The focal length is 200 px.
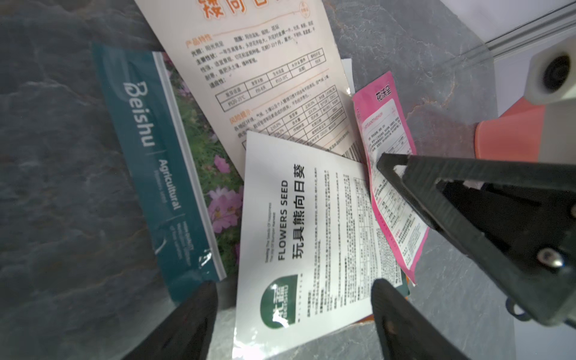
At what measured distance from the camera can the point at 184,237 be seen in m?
0.101

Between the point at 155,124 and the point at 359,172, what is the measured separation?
5.70 inches

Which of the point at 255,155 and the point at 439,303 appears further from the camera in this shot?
the point at 439,303

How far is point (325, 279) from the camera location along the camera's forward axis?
0.446 ft

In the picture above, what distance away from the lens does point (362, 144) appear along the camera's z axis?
0.178 meters

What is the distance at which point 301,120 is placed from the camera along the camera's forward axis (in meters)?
0.140

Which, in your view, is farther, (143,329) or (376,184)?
(376,184)

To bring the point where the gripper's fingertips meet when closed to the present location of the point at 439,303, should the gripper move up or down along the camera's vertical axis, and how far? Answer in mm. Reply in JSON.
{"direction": "down", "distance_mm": 94}

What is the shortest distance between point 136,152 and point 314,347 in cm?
16.3

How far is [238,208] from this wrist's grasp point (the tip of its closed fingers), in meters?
0.050

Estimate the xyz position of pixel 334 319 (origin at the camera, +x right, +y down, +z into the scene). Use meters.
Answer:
(0.031, 0.092, 0.139)

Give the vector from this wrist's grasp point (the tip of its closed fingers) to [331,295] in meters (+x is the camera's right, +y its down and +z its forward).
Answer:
(0.028, 0.025, 0.043)

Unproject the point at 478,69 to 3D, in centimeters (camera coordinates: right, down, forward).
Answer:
(34.9, -18.8, 37.5)

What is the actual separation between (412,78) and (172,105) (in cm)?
26.1

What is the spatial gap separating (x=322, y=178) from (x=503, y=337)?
1.702ft

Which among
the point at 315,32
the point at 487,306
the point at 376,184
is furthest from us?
the point at 487,306

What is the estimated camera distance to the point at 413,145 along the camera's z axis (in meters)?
0.232

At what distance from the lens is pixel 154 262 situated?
0.327 feet

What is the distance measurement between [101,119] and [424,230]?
0.282m

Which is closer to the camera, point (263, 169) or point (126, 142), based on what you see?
point (126, 142)

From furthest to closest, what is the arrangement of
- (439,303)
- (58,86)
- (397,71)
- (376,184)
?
(439,303) > (397,71) > (376,184) > (58,86)

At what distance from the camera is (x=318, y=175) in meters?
0.142

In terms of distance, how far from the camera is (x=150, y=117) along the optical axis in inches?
3.78

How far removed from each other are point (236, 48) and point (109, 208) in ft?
0.330

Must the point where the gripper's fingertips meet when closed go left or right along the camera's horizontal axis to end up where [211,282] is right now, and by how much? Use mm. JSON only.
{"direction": "left", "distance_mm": 36}

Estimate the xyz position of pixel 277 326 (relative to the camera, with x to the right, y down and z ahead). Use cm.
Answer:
(-0.7, 8.1, 11.7)

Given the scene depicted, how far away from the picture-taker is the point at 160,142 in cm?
9.7
